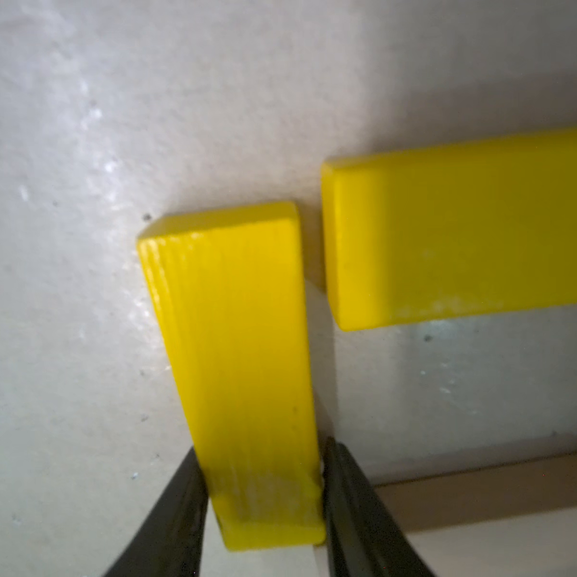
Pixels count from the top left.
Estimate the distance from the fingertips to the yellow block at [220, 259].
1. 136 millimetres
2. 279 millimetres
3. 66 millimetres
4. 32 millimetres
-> 3. 66 millimetres
